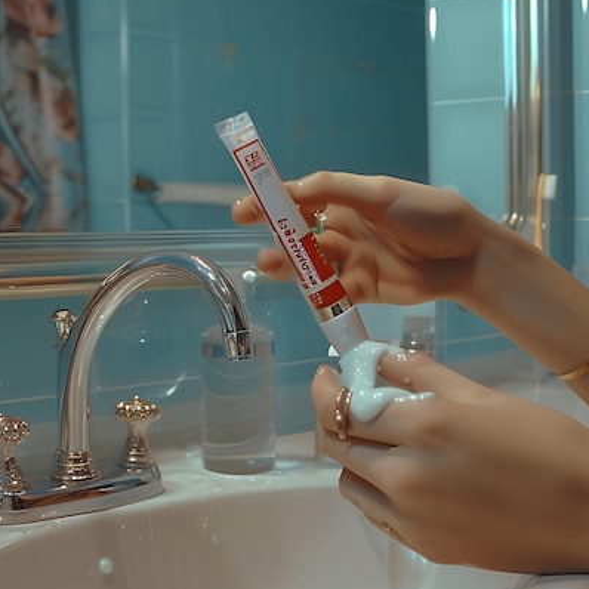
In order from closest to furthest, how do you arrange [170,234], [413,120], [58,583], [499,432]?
[499,432] < [58,583] < [170,234] < [413,120]

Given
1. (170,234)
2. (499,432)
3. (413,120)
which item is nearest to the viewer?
(499,432)

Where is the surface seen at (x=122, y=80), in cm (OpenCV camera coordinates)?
(-14, -17, 84)

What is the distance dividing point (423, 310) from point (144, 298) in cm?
38

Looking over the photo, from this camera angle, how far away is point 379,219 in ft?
2.26

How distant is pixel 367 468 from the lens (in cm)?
52

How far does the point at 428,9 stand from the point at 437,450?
0.78 meters

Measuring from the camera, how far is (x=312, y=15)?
101 cm

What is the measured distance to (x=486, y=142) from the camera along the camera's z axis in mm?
1247

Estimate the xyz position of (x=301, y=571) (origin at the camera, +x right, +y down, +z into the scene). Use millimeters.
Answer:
(5, 203, 777)

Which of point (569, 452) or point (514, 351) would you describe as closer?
point (569, 452)

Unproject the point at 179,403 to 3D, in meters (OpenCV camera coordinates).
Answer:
(-0.10, 0.09, 0.91)

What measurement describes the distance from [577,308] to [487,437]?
0.92 feet

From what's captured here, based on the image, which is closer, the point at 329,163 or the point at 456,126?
the point at 329,163

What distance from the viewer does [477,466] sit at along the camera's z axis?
495 mm

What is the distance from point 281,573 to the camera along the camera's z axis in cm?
77

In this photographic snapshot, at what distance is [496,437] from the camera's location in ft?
1.62

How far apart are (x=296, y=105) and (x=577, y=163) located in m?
0.48

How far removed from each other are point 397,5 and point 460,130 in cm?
18

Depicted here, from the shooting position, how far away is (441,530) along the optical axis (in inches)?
20.3

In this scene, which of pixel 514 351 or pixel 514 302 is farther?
pixel 514 351

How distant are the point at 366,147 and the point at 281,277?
45 cm

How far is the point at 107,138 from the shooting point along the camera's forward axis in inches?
32.6
